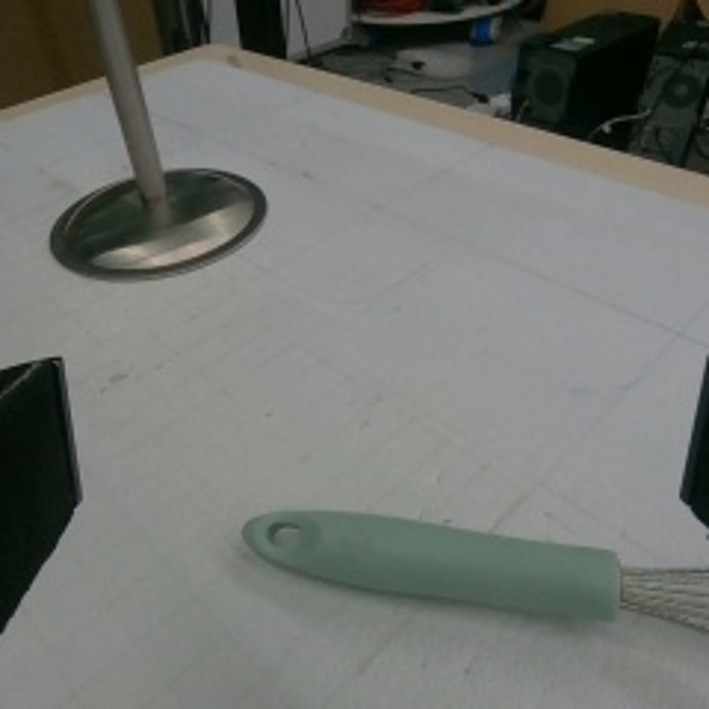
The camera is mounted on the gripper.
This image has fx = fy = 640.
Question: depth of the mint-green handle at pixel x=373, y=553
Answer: 215 mm.

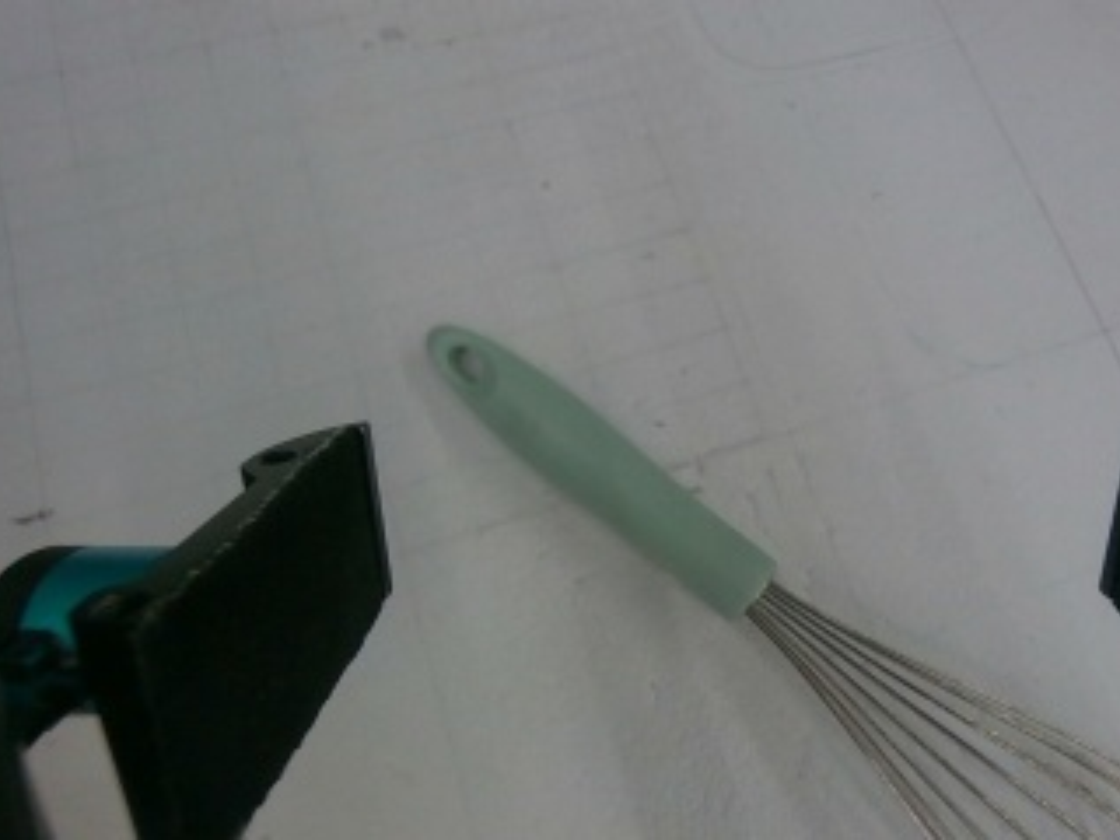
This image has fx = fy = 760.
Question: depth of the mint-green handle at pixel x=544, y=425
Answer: 220 mm.

